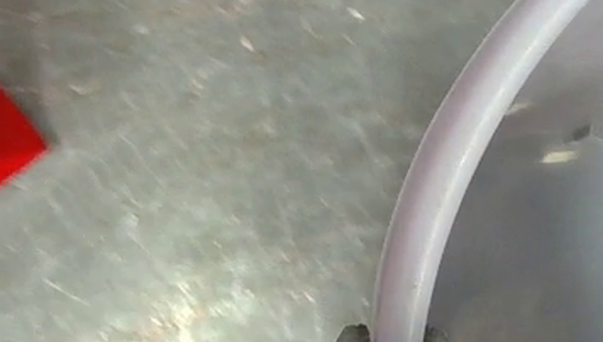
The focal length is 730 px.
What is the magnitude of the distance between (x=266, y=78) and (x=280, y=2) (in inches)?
1.59

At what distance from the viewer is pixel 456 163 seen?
0.383 feet

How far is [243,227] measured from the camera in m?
0.39

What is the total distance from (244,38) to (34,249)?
152 millimetres

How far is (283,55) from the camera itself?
1.299ft

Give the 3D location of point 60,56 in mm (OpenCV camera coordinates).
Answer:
(-120, -56, 398)

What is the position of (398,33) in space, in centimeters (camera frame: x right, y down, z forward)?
(5.3, -7.3, 39.6)

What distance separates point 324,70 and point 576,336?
22.2cm

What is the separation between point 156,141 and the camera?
1.292 feet

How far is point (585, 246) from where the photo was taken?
214mm

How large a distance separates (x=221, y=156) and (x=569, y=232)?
218mm

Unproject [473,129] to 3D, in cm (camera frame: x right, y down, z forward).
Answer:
(2.8, -0.7, 11.7)

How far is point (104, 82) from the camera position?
15.61 inches

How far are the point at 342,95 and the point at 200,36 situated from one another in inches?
3.10

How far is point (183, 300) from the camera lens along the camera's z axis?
38.8 centimetres

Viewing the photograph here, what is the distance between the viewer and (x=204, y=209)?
15.39 inches

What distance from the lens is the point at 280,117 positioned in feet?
1.29

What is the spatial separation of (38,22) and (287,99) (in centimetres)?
12.9
